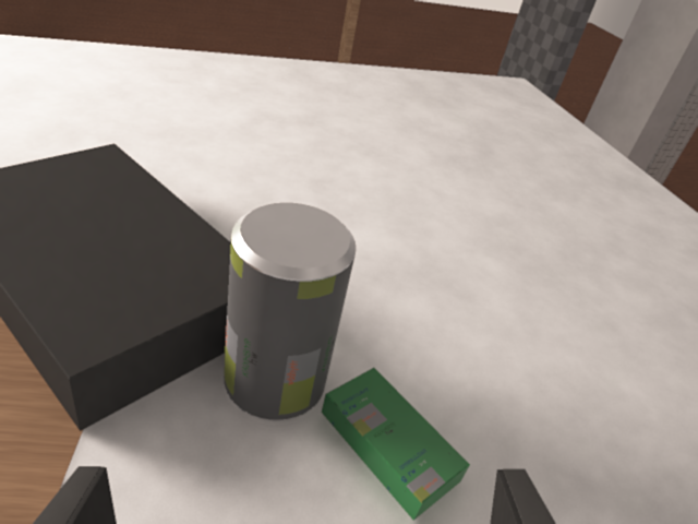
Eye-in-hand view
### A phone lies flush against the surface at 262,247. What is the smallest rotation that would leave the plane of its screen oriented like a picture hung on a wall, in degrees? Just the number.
90

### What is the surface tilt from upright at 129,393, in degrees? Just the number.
0

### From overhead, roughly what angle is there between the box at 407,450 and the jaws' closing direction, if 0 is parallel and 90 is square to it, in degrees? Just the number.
50

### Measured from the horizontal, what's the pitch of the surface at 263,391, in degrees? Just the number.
90

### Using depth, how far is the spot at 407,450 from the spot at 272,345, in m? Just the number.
0.10

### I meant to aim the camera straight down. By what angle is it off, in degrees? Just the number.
53

